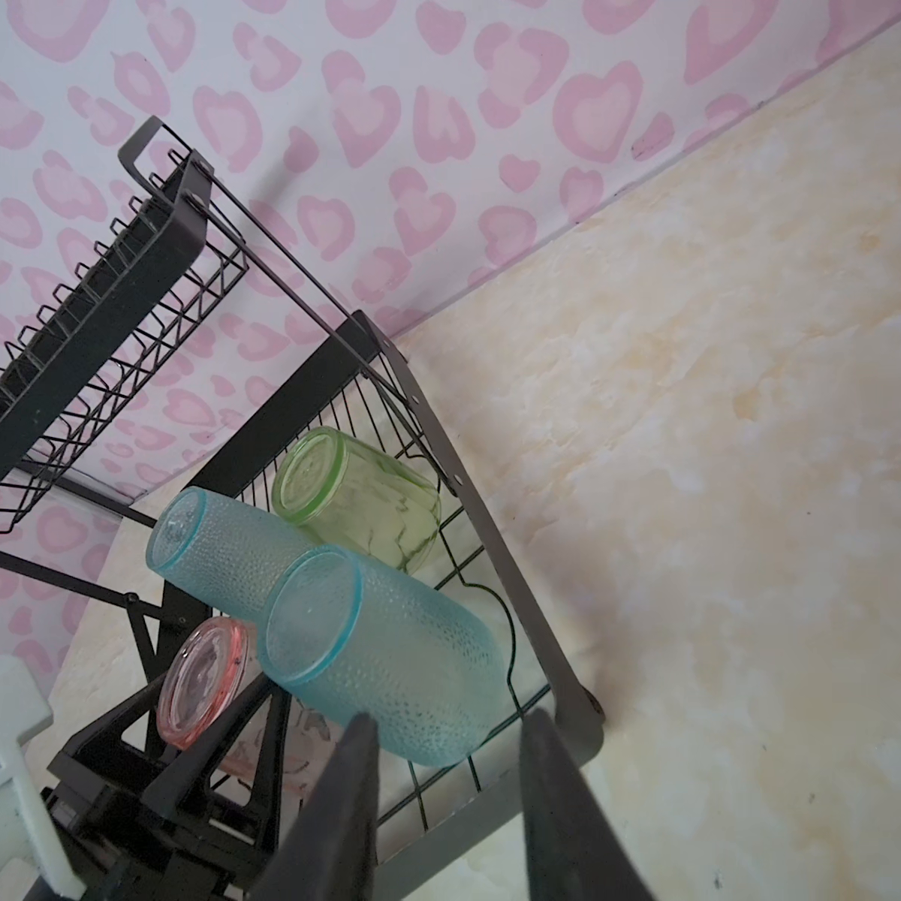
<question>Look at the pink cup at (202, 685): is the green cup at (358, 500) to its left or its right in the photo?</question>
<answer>Right</answer>
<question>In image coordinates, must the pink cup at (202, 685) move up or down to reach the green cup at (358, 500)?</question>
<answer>Up</answer>
